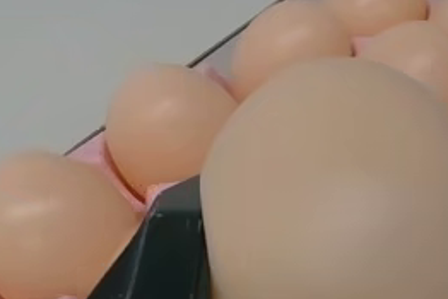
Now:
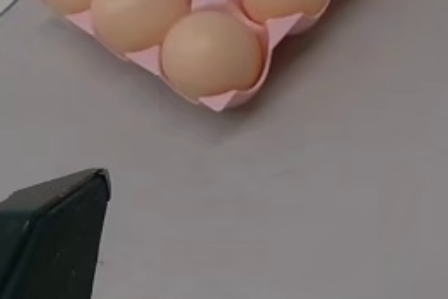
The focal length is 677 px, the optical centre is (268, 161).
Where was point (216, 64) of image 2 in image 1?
out of view
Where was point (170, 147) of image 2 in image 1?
out of view
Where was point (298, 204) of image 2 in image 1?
out of view
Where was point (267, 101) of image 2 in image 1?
out of view
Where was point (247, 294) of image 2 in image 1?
out of view
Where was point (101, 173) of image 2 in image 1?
on the gripper
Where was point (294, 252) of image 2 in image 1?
out of view
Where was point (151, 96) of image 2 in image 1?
out of view
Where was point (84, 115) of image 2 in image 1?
out of view
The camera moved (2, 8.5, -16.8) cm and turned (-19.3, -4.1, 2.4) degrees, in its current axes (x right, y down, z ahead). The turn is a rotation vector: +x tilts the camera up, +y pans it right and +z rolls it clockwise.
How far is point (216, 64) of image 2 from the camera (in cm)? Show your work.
Match in image 1: out of view, so can't triangulate
Depth by eye ≈ 27.5 cm
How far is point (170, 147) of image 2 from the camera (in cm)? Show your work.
Match in image 1: out of view, so can't triangulate
Depth by eye ≈ 29.2 cm
